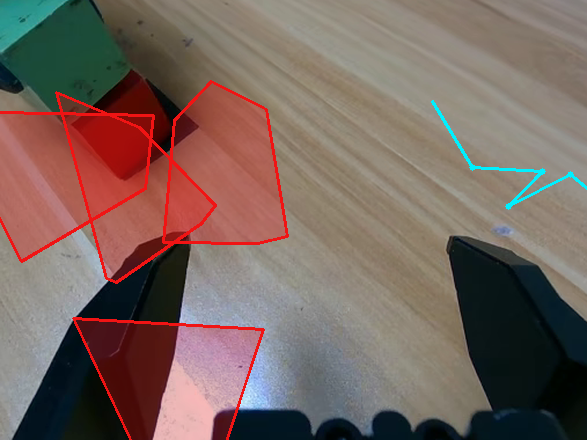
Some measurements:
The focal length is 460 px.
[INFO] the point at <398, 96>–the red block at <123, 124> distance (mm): 142
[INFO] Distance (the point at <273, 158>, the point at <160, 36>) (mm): 129
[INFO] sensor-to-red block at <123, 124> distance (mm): 222
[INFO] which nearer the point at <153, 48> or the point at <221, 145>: point at <221, 145>
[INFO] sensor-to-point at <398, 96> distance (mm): 244
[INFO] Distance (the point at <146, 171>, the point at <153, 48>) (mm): 97
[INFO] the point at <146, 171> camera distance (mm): 243
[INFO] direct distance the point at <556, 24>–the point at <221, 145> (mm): 193
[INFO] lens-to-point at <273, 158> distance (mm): 236
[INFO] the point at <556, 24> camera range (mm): 253
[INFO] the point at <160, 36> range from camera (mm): 294
